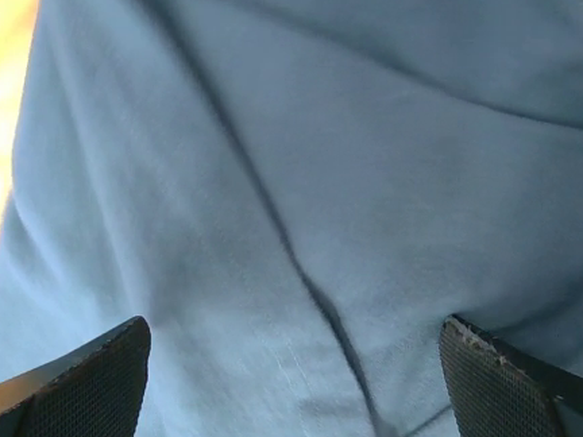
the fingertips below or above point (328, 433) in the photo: above
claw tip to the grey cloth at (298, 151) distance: 50 millimeters
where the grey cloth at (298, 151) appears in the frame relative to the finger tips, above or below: above
